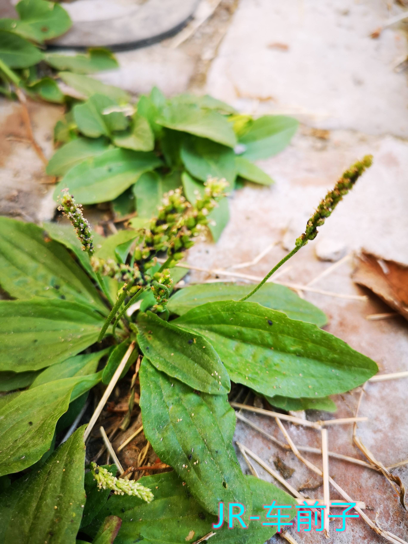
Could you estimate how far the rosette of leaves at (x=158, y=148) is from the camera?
~0.267 m

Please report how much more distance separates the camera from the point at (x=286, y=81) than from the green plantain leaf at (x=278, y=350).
~0.169 m

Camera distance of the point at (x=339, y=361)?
~0.169 m

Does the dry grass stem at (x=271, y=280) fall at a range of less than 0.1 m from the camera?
no

